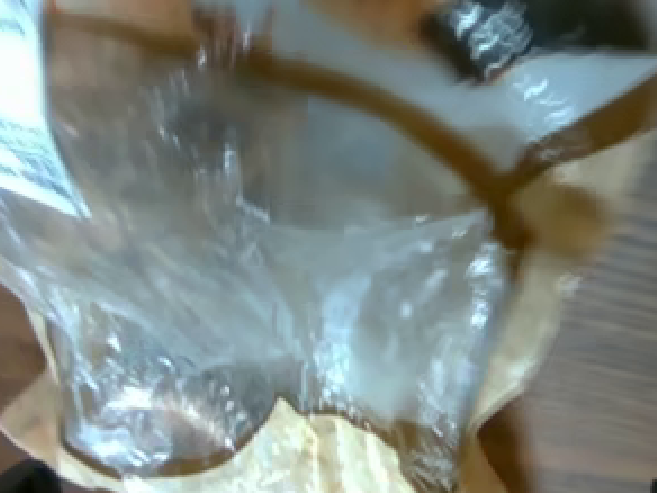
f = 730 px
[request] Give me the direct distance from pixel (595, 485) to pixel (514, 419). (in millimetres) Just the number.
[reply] 29
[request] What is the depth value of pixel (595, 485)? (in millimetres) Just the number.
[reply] 175
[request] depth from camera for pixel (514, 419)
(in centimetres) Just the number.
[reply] 16.9
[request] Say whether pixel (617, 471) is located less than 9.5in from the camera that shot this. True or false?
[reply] true
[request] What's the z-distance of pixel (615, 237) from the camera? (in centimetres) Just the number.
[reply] 12.5
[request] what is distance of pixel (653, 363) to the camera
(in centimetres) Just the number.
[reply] 14.2
